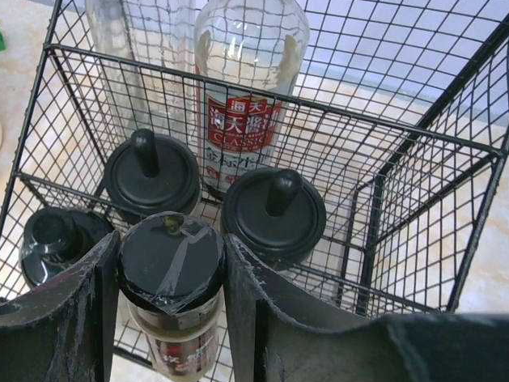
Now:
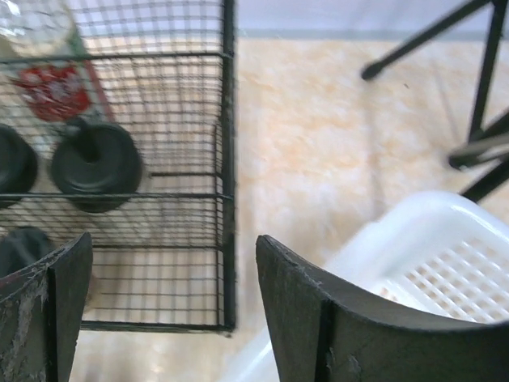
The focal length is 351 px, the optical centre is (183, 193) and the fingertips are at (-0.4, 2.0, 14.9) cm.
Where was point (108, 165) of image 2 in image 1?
[290, 226]
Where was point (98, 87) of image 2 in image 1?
[281, 129]
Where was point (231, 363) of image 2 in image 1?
out of view
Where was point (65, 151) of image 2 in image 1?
[243, 191]
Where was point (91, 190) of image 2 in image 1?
[264, 247]
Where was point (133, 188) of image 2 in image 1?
[301, 259]
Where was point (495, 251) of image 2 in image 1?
out of view
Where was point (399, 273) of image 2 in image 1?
out of view
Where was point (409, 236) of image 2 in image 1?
out of view
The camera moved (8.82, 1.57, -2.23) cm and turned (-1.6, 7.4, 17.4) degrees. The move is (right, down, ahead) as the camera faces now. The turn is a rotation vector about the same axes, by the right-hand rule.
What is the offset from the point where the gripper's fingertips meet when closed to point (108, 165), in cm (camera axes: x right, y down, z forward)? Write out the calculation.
Match in image 1: (290, 226)
Lens distortion: small
Corrected for the turn = (290, 226) rotated by (1.6, -7.4, -17.4) degrees = (246, 190)
Parallax in x = 246 − 108 = 138 px
Pixels from centre = 246 − 183 = 63 px
Depth = (focal length × move right − pixels from centre × move ahead) / parallax = (351 × 8.82 − 63 × (-2.23)) / 138 = (3095.82 − (-140.49)) / 138 = 3236.31 / 138 = 23.5 cm
Right of the camera = (x − centre x) × depth / focal length = (108 − 183) × 23.5 / 351 = -5.0 cm
Down from the camera = (y − centre y) × depth / focal length = (165 − 193) × 23.5 / 351 = -1.9 cm
Offset = (right, down, depth) − fingertips = (-5.0, -1.9, 23.5) − (-0.4, 2.0, 14.9) = (-4.6, -3.9, 8.6) cm
Would the fingertips close on that exact spot? no
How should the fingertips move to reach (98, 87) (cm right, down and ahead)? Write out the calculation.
Match in image 1: (281, 129)
Lens distortion: small
Corrected for the turn = (281, 129) rotated by (1.6, -7.4, -17.4) degrees = (210, 101)
Parallax in x = 210 − 98 = 112 px
Pixels from centre = 210 − 183 = 27 px
Depth = (focal length × move right − pixels from centre × move ahead) / parallax = (351 × 8.82 − 27 × (-2.23)) / 112 = (3095.82 − (-60.21)) / 112 = 3156.03 / 112 = 28.2 cm
Right of the camera = (x − centre x) × depth / focal length = (98 − 183) × 28.2 / 351 = -6.8 cm
Down from the camera = (y − centre y) × depth / focal length = (87 − 193) × 28.2 / 351 = -8.5 cm
Offset = (right, down, depth) − fingertips = (-6.8, -8.5, 28.2) − (-0.4, 2.0, 14.9) = (-6.4, -10.5, 13.3) cm
Would the fingertips close on that exact spot? no
